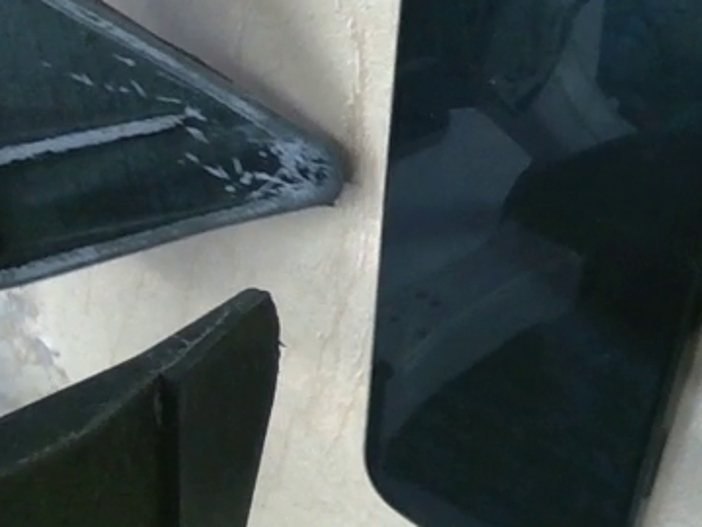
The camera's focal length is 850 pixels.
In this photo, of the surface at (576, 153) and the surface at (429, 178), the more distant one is the surface at (429, 178).
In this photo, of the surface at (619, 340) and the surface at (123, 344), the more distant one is the surface at (123, 344).
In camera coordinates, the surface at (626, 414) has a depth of 6.1 inches.
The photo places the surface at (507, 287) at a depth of 6.5 inches.
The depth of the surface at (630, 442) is 6.2 inches.
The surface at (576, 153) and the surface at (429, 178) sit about 1.4 inches from each other.
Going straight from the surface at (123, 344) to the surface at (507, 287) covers 6.8 inches.
